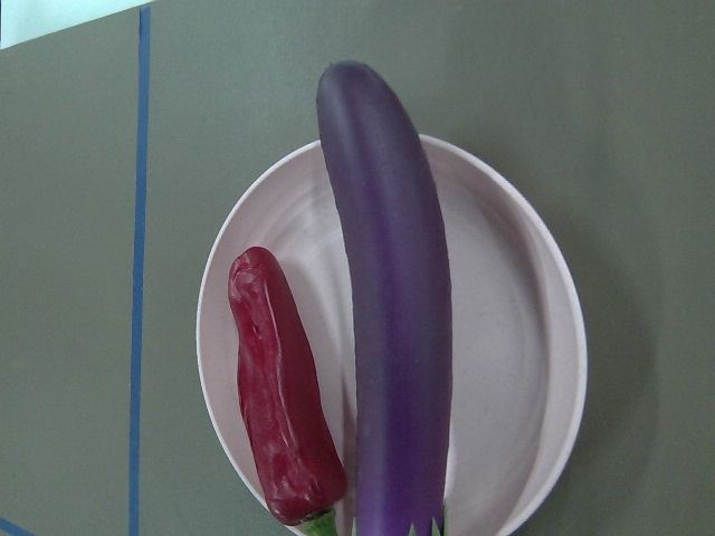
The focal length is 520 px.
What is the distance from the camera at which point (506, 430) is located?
0.767ft

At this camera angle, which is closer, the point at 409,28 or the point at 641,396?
the point at 641,396

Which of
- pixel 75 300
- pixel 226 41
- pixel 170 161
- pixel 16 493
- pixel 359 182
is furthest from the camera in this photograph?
pixel 16 493

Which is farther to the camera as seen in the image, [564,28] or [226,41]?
[226,41]

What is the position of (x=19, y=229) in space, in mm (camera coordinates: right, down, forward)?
(-282, -34, 431)

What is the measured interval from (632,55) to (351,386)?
199mm

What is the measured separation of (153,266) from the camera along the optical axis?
1.157 feet

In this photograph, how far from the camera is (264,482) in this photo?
0.26 metres

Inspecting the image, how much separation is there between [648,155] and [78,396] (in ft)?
1.33

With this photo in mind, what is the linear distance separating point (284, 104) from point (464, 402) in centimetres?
19.0

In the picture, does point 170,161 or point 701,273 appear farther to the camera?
point 170,161

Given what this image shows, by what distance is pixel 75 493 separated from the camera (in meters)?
0.40

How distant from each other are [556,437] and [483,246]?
8.6 cm

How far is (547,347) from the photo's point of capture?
0.22 metres

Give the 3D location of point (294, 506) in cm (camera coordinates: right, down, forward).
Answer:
(-3.0, 11.4, 25.0)

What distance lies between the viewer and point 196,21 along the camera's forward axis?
1.081ft

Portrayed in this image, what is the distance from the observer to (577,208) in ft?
0.73

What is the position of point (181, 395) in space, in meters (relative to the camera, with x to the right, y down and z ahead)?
(-0.116, 0.083, 0.341)

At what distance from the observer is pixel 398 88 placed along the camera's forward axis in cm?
26.3

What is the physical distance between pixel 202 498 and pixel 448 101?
0.28 metres

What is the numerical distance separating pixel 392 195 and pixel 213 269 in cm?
13.5

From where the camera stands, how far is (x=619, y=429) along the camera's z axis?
216mm

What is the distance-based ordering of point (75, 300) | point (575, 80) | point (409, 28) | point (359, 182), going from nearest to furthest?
1. point (359, 182)
2. point (575, 80)
3. point (409, 28)
4. point (75, 300)
